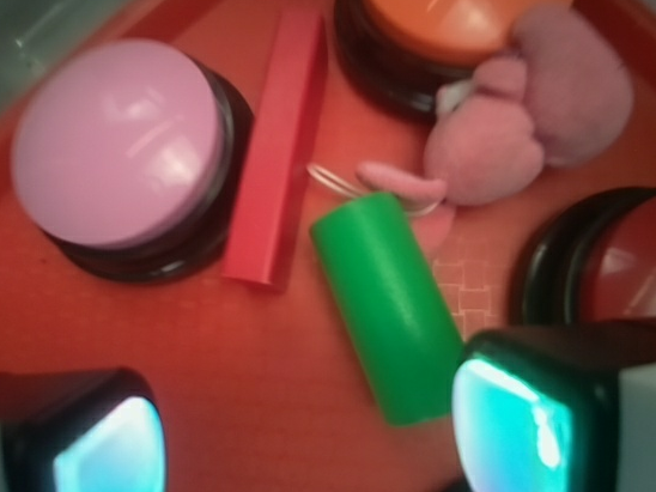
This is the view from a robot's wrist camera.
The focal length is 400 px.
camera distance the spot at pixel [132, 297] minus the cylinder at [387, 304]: 0.034 m.
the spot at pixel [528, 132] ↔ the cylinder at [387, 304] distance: 0.062 m.
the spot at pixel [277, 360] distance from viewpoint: 0.130 m.
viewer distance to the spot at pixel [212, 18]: 0.160 m.
